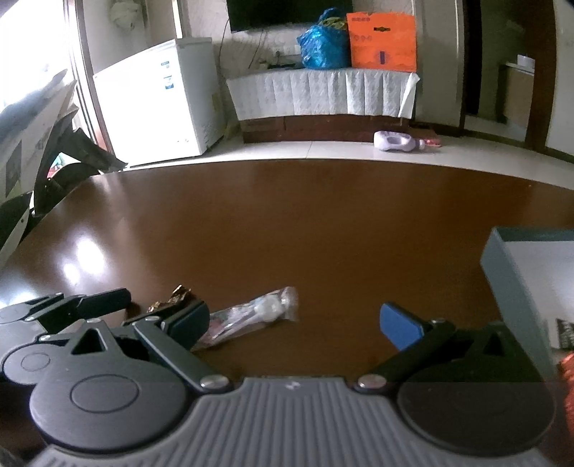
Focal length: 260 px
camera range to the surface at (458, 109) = 1.74 meters
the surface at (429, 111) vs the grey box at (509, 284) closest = the grey box at (509, 284)
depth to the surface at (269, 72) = 1.60 meters
